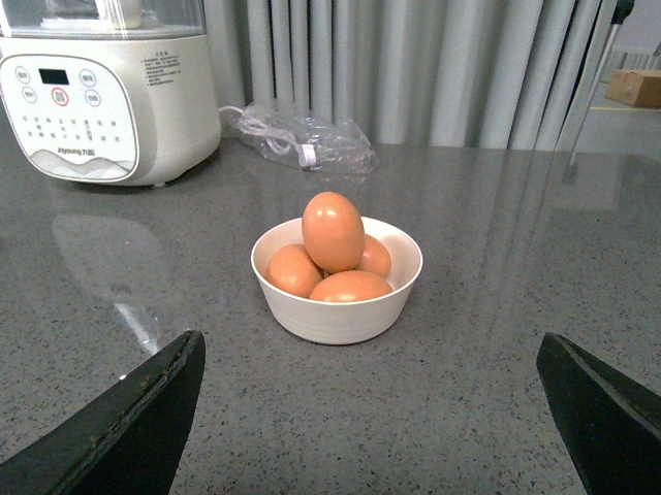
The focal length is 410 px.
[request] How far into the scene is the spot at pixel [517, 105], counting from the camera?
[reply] Looks like 65.5cm.
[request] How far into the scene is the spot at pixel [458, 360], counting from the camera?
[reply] Looks like 26.4cm.
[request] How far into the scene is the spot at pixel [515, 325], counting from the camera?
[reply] Looks like 29.4cm.
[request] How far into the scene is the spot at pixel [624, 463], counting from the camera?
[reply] Looks like 7.5cm.
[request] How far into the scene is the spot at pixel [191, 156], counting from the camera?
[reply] Looks like 50.8cm.
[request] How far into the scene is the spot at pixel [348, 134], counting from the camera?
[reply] Looks like 57.7cm.
